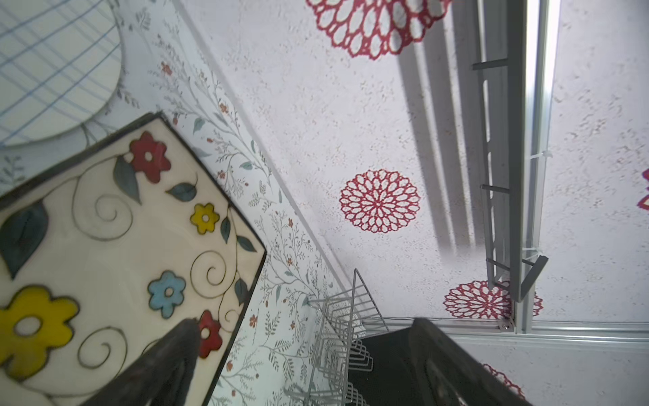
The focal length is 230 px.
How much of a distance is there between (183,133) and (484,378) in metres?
0.34

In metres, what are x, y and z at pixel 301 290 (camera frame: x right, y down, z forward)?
(-0.008, 0.171, 0.469)

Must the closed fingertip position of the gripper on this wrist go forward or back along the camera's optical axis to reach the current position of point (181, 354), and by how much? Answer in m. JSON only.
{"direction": "back", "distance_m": 0.022}

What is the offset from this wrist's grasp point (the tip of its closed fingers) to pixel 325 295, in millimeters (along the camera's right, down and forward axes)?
(49, 163, 456)

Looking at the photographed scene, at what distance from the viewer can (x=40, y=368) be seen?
5.40 inches

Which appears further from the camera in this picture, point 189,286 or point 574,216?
point 574,216

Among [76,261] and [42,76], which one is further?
[42,76]

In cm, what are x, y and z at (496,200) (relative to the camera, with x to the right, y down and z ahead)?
(26.9, -0.1, 31.8)

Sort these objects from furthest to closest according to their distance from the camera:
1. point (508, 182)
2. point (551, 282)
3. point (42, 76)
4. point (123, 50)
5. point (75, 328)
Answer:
1. point (551, 282)
2. point (508, 182)
3. point (123, 50)
4. point (42, 76)
5. point (75, 328)

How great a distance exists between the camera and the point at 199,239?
0.829ft

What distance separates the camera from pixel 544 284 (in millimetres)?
514

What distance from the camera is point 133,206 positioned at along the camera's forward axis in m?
0.20

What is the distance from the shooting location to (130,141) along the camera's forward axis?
8.06 inches

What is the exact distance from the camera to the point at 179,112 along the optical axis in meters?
0.30

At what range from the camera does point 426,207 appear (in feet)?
1.59

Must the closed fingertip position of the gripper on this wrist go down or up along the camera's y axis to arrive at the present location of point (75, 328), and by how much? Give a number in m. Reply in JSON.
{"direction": "down", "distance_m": 0.030}

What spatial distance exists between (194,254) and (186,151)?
0.348ft

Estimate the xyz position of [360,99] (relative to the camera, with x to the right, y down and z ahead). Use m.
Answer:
(0.095, -0.164, 0.389)

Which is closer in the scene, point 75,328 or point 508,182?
point 75,328

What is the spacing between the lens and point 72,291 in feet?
0.52

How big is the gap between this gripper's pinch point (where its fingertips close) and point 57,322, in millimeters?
172

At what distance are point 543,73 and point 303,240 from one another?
0.44m

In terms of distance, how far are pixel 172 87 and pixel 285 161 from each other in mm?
246

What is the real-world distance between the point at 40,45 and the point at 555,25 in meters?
0.52

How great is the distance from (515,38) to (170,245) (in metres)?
0.36

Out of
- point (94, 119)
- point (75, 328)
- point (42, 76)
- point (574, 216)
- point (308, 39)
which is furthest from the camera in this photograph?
point (574, 216)

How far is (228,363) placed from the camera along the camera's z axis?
29.2 cm
